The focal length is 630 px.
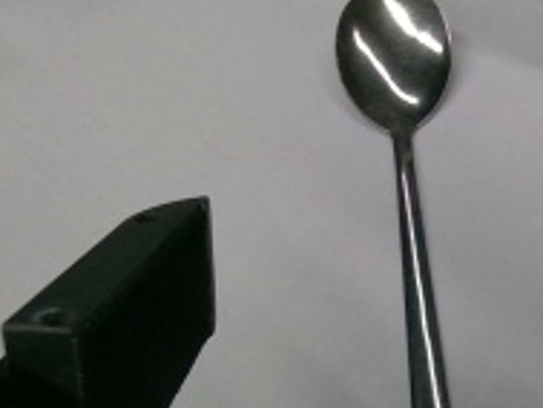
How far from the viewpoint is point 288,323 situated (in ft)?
0.50

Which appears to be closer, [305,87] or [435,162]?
[435,162]

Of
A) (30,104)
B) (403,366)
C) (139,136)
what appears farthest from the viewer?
(30,104)

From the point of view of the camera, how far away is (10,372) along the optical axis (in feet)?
0.22

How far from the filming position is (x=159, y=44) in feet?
0.79

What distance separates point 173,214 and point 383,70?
11.4 centimetres

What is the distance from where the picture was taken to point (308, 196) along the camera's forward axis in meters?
0.17

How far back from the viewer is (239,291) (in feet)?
0.53

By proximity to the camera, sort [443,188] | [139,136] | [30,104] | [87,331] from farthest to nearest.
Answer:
1. [30,104]
2. [139,136]
3. [443,188]
4. [87,331]

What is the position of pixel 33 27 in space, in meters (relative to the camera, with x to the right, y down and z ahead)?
(-0.093, -0.071, 0.269)

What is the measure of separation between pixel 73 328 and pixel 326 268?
9.9cm

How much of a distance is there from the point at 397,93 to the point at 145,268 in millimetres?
124

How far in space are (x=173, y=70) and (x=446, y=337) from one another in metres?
0.14

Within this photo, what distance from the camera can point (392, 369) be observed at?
0.448 feet

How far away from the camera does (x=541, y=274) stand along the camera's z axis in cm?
13.9

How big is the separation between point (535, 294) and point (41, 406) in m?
0.11

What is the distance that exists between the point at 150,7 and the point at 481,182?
15.8cm

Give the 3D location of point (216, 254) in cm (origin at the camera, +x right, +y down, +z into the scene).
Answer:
(-1.3, 1.3, 17.0)

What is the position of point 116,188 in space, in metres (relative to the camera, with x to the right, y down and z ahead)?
(-0.044, -0.005, 0.197)

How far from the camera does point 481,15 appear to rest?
0.20 m

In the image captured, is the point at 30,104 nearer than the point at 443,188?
No

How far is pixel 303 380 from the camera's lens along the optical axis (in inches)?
5.55

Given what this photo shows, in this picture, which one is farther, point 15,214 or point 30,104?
point 30,104
